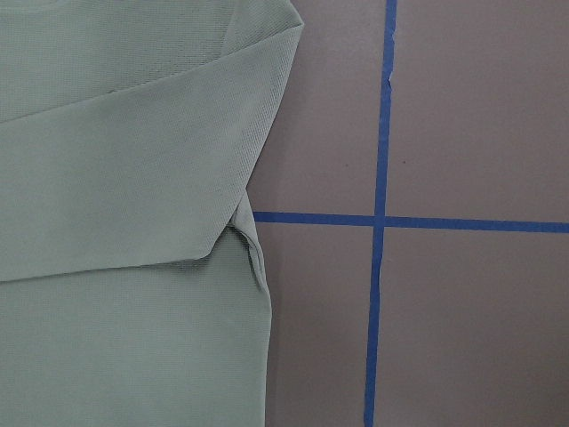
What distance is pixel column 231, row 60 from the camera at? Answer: 384 millimeters, roughly.
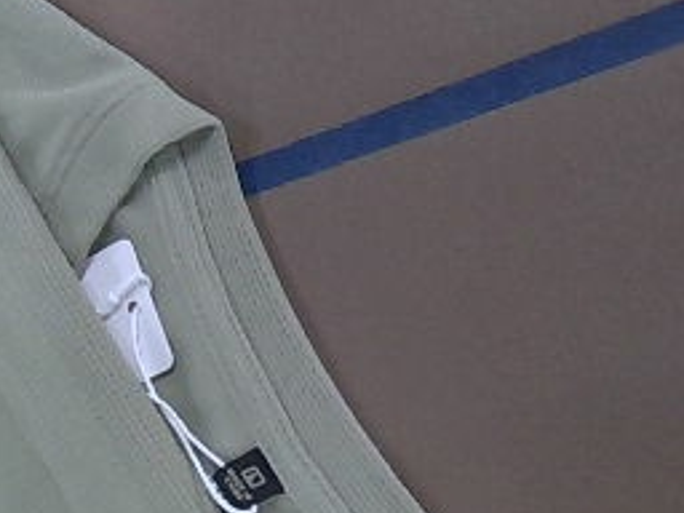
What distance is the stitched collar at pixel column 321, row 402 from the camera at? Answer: 317 millimeters, roughly.
